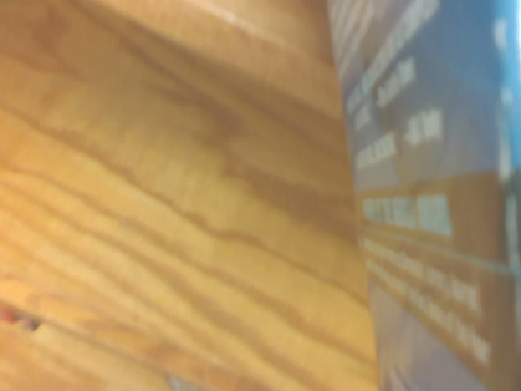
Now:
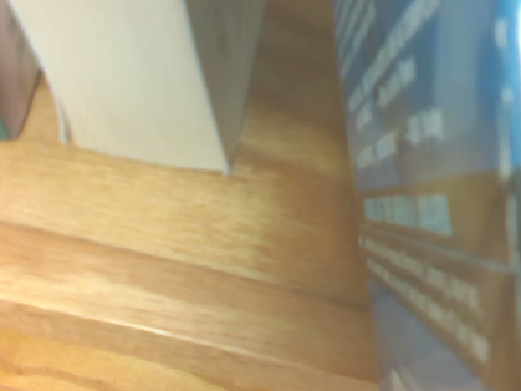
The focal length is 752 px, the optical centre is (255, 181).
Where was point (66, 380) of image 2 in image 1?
[56, 186]
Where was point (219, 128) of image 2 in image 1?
out of view
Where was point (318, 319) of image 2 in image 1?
[316, 24]
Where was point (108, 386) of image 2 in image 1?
[93, 200]
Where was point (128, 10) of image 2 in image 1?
out of view
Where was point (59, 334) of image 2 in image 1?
out of view
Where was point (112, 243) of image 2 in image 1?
out of view
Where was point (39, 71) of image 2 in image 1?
out of view
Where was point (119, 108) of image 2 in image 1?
out of view
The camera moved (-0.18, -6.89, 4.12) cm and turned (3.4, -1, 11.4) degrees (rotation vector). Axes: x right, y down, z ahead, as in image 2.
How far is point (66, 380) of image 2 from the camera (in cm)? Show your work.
Same point in image 1: (56, 186)
Lens distortion: small
Without the rotation = (56, 186) rotated by (-3.4, 1, -11.4) degrees = (79, 268)
Disparity in y = 268 − 380 = -112 px
Pixels from centre = 268 − 181 = 87 px
Depth = (focal length × move down − pixels from centre × move ahead) ÷ disparity = (752 × (-6.89) − 87 × 4.12) ÷ (-112) = (-5181.28 − 358.44) ÷ (-112) = -5539.72 ÷ (-112) = 49.5 cm
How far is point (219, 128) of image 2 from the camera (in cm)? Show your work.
Same point in image 1: out of view, so can't triangulate
Estimated depth ≈ 18.8 cm
